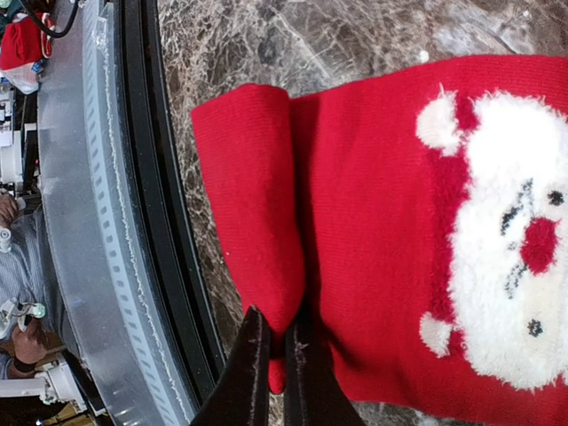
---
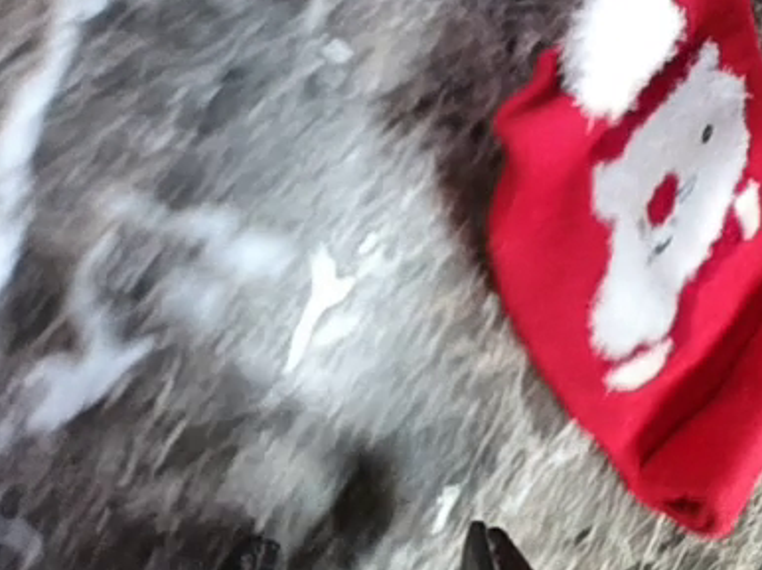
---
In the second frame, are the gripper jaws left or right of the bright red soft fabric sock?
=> Left.
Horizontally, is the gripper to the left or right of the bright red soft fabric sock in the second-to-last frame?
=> Left.
